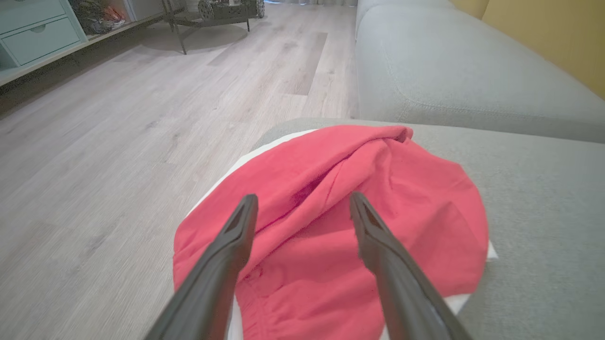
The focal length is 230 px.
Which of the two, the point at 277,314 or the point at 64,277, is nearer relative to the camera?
the point at 277,314

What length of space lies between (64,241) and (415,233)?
36.22 inches

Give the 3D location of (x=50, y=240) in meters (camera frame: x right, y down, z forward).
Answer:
(-0.727, 0.228, 0.641)

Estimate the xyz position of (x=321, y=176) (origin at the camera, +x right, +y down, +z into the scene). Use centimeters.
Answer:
(1.7, 1.0, 17.9)

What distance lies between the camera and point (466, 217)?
17.9 cm

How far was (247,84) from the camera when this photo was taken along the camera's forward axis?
128.2 cm

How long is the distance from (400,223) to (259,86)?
1.235m

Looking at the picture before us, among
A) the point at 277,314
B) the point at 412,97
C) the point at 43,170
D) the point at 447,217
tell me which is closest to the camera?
the point at 277,314

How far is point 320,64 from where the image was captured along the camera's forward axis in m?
1.459

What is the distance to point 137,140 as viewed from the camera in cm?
94.7

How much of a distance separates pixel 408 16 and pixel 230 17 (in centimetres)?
175.8

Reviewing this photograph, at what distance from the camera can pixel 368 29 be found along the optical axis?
0.997 meters

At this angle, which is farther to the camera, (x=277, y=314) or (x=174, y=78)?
(x=174, y=78)

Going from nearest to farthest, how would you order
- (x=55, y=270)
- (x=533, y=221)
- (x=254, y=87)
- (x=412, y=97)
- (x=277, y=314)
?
(x=277, y=314) → (x=533, y=221) → (x=412, y=97) → (x=55, y=270) → (x=254, y=87)

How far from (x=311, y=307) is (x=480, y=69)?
0.674m

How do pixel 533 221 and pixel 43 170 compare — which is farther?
pixel 43 170

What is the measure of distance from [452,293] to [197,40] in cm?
221.3

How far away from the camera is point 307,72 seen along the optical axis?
54.29 inches

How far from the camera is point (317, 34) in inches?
75.86

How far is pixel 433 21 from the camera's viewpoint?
2.823ft

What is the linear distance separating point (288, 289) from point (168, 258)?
23.45 inches

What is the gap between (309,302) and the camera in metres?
0.143

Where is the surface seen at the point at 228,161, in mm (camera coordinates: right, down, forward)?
(-264, -5, 854)
